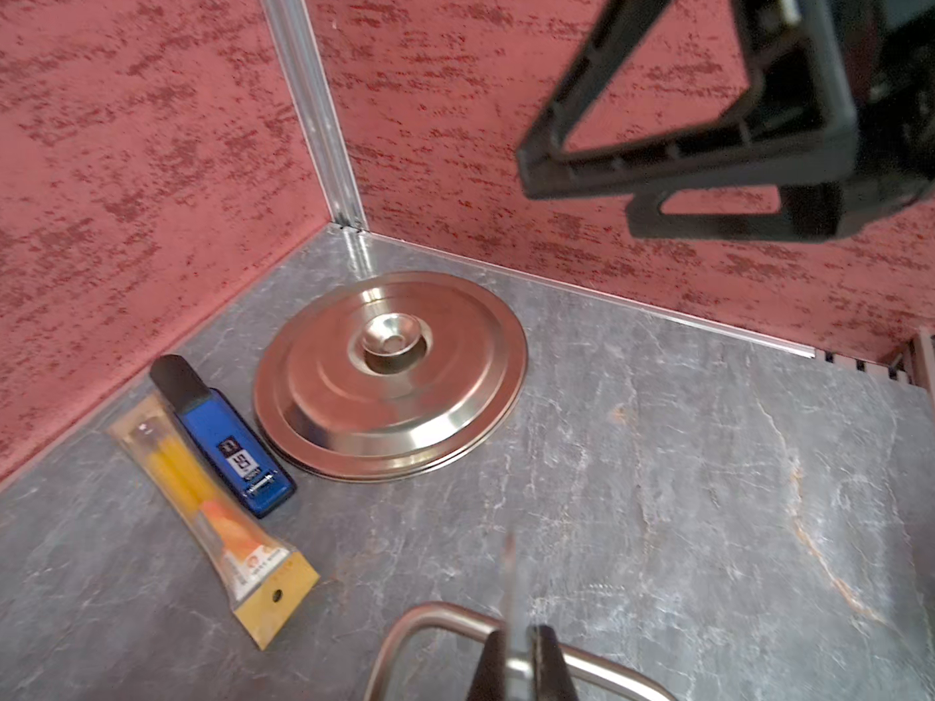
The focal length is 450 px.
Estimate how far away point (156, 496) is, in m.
0.359
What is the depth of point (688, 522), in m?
0.343
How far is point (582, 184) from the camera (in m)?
0.118
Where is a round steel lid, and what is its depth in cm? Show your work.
Position in the image: (391, 372)
Edge pixels: (257, 415), (525, 338)
Size in pixels = sqrt((525 - 257)^2 + (415 - 338)^2) = 279 px
Real size ≈ 26.0 cm
Depth = focal length * real size / size in pixels = 450 * 26.0 / 279 = 41.9 cm
